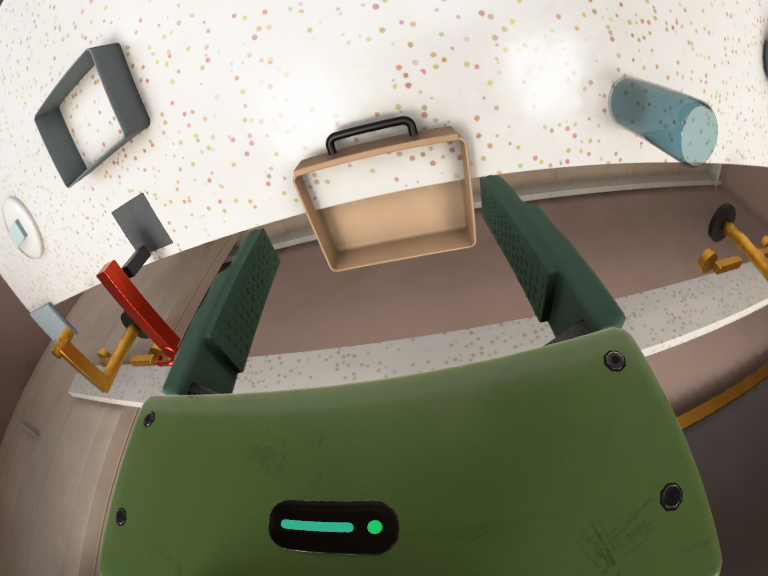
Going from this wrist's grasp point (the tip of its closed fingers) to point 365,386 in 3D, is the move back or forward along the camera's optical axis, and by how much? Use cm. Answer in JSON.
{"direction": "back", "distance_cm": 9.2}

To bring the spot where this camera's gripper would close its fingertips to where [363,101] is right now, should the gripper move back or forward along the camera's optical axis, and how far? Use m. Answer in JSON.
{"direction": "forward", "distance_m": 0.152}

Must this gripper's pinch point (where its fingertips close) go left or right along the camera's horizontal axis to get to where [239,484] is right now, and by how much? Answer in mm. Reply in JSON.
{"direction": "left", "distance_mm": 18}

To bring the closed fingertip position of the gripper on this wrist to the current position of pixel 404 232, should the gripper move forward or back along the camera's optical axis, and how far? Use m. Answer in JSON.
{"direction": "forward", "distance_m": 0.292}

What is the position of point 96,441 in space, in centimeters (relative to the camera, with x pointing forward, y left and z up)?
(55.6, 85.9, -45.9)

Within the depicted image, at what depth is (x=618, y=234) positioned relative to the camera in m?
0.982

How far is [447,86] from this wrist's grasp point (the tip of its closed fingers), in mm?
243

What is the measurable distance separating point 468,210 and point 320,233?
0.640 feet

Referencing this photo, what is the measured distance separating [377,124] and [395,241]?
0.183 metres

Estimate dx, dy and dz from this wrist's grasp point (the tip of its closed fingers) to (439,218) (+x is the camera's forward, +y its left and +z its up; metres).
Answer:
(0.275, -0.083, 0.065)

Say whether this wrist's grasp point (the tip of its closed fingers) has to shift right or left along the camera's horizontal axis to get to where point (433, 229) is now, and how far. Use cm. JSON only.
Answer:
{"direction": "right", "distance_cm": 7.6}

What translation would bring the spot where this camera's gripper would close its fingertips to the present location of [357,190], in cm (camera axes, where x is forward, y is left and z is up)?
(22.8, 2.7, 8.9)

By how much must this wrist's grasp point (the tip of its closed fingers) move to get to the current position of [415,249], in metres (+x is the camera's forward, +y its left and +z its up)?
(0.271, -0.048, 0.020)

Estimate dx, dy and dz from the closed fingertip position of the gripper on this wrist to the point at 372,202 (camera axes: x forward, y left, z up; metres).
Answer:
(0.260, 0.010, 0.082)

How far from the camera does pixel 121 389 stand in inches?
24.88

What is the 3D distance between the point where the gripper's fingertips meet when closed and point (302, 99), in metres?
0.245

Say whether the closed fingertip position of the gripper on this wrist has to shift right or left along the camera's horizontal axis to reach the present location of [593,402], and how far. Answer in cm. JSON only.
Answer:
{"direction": "right", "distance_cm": 3.7}

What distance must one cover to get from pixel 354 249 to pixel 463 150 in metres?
0.212

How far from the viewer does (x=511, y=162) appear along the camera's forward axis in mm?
338

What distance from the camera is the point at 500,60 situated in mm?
254
